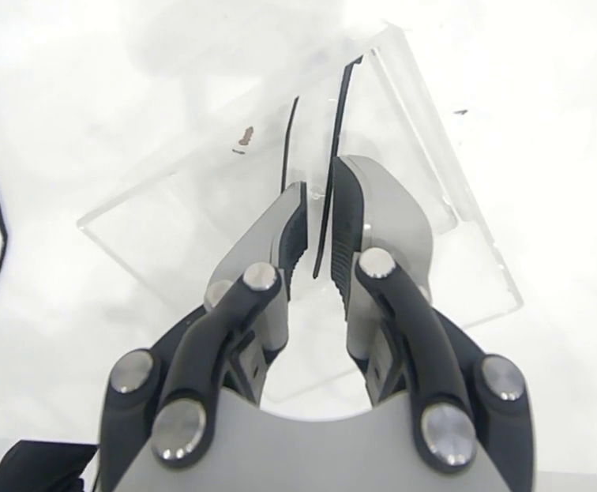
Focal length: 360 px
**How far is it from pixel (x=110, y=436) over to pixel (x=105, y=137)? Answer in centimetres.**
Approximately 9.5 centimetres

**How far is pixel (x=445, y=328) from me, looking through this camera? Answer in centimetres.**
Approximately 8.0 centimetres

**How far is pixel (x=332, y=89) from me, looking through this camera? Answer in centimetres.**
Approximately 10.9 centimetres

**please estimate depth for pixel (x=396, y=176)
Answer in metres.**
Approximately 0.128 metres

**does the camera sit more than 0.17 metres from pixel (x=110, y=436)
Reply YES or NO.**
NO

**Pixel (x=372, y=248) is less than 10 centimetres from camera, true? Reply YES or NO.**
YES

